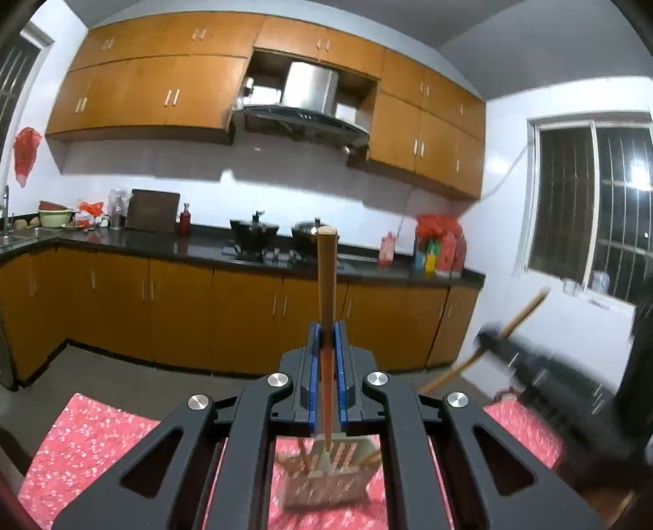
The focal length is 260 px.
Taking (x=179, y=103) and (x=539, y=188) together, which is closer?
(x=179, y=103)

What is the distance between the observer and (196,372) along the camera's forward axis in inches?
53.60

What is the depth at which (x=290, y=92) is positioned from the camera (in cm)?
137.1

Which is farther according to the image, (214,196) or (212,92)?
(214,196)

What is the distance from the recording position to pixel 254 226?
4.635 ft

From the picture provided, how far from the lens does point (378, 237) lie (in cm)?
207.6

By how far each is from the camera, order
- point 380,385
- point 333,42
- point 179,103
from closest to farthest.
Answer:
point 380,385 < point 179,103 < point 333,42

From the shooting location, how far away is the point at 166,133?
4.298 feet

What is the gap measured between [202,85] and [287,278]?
1.291 m

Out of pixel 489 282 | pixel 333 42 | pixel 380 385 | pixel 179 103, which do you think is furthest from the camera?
pixel 489 282

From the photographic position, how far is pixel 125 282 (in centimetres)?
109.8

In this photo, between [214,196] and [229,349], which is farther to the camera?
[214,196]

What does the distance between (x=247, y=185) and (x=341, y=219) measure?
2.442 ft

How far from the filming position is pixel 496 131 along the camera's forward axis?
5.386 feet

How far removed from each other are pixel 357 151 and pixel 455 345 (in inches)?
67.52

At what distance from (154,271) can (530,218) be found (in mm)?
2471

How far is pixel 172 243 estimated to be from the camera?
133.0 cm

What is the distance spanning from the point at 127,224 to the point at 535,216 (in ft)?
9.739

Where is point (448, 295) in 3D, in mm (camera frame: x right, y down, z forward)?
(877, 221, 1710)

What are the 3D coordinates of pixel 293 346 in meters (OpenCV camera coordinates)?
(-0.192, 0.477, 1.462)

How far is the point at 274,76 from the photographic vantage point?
5.065 feet

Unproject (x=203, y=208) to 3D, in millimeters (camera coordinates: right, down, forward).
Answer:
(-869, -396, 1658)

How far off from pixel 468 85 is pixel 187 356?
118.38 inches
